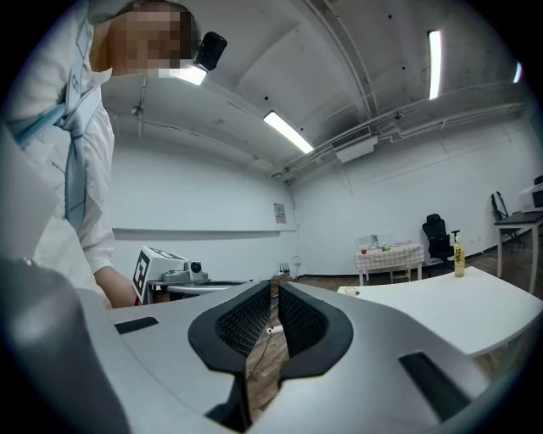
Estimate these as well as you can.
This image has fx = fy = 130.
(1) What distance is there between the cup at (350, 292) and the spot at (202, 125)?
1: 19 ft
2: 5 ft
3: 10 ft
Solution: 3
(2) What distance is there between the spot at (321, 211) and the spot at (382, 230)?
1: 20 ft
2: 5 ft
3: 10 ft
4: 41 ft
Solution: 2
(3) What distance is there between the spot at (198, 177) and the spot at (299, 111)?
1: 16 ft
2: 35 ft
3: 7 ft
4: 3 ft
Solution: 3
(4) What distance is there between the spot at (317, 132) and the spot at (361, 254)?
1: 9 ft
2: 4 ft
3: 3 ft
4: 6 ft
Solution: 1
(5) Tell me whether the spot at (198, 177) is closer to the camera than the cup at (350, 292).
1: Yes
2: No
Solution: 2
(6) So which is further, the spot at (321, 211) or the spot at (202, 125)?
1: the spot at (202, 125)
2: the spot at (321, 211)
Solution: 2
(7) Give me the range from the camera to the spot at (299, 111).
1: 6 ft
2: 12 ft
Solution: 1
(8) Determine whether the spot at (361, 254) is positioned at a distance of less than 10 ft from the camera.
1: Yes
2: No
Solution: 1
